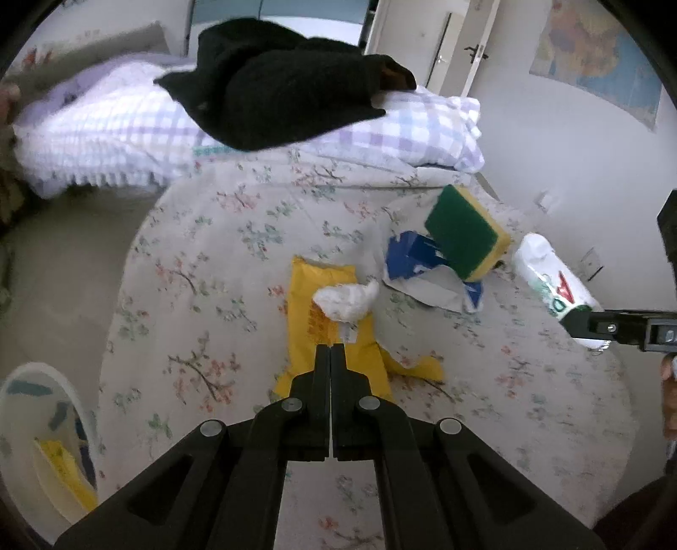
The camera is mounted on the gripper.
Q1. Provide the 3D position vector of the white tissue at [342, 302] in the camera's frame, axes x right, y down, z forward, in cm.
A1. (0.7, 1.1, 16.5)

